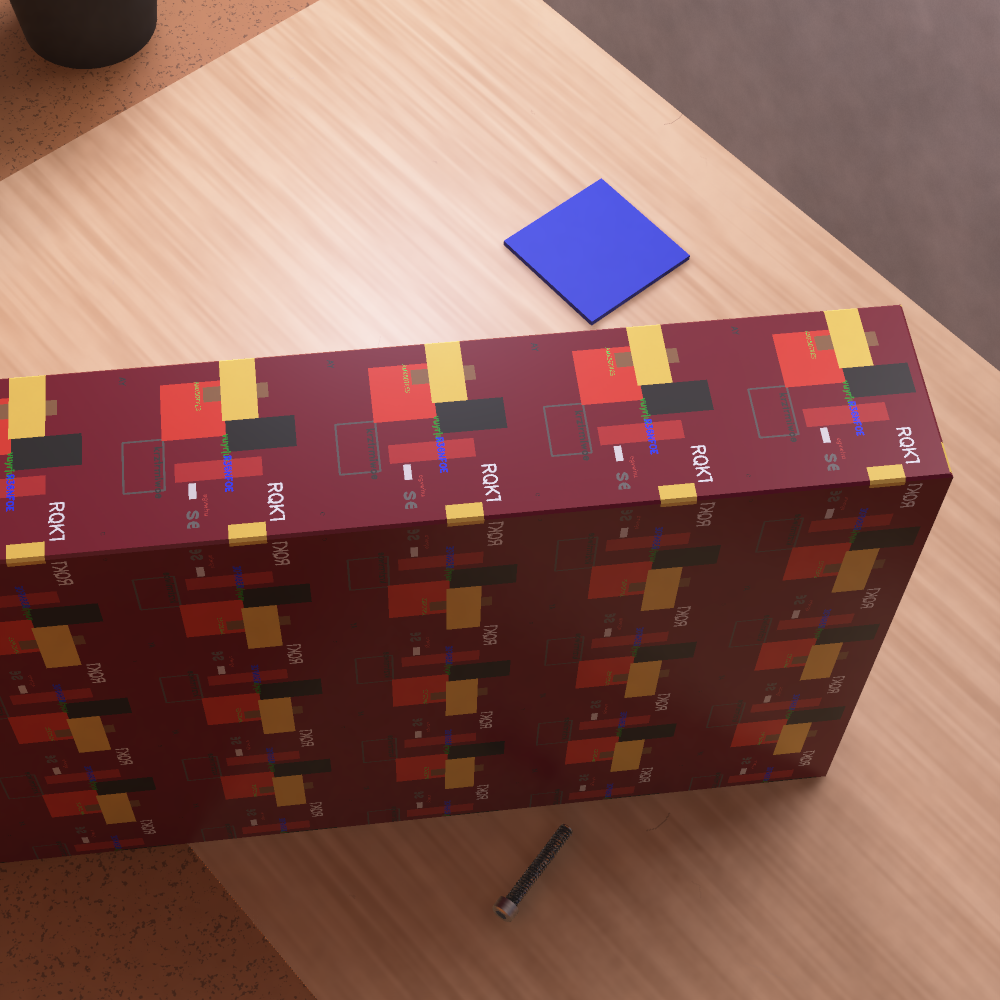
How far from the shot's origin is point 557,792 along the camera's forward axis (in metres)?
0.616

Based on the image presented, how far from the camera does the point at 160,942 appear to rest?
59.7 cm

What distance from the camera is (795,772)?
2.056 feet

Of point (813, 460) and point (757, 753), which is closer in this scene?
point (813, 460)

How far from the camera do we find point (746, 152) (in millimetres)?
1271

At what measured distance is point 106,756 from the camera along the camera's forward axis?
551mm

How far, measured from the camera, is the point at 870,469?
0.476m

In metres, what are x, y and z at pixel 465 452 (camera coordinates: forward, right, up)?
(0.475, -0.009, 0.012)

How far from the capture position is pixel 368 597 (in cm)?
49.1

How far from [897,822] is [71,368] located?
0.348 metres

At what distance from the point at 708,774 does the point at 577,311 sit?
0.206 m

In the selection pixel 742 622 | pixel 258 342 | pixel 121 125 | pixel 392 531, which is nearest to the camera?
pixel 392 531

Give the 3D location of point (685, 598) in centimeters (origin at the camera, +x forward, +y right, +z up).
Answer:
(51.3, 5.1, -2.7)

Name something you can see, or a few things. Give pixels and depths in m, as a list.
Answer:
- bolt [531, 875]: 0.606 m

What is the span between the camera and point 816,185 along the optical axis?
1.218 m

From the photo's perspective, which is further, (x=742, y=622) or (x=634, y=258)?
(x=634, y=258)

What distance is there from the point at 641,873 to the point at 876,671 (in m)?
0.114

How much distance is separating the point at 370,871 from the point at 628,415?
20.7 cm
